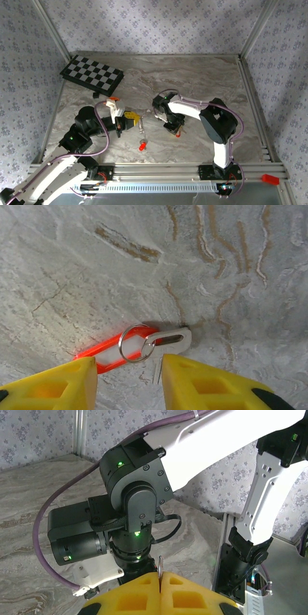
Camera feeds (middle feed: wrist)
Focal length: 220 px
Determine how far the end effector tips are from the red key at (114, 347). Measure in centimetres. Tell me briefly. About 1.5 cm straight-line.
